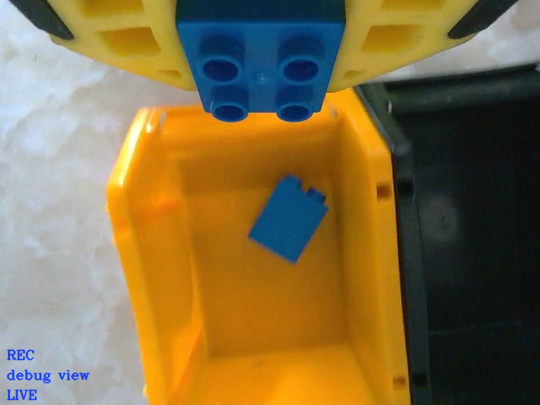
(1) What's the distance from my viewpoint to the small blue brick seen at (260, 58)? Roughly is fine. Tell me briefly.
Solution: 7 centimeters, roughly.
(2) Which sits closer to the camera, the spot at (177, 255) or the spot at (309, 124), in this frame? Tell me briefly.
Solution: The nearer one is the spot at (309, 124).
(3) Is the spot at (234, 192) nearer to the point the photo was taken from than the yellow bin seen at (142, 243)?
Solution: nope
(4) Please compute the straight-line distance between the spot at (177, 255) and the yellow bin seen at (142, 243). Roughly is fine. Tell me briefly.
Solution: It comes to 5 centimeters.
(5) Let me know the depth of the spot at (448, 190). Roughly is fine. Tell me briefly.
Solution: Estimated at 22 centimeters.
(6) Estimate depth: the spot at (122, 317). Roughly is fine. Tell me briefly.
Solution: It's 23 centimeters away.
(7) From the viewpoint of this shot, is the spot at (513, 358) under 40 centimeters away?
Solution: yep
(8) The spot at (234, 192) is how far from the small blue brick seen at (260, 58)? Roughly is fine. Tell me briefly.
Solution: Roughly 15 centimeters.
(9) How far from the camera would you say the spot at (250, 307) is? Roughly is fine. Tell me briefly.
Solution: 22 centimeters from the camera.
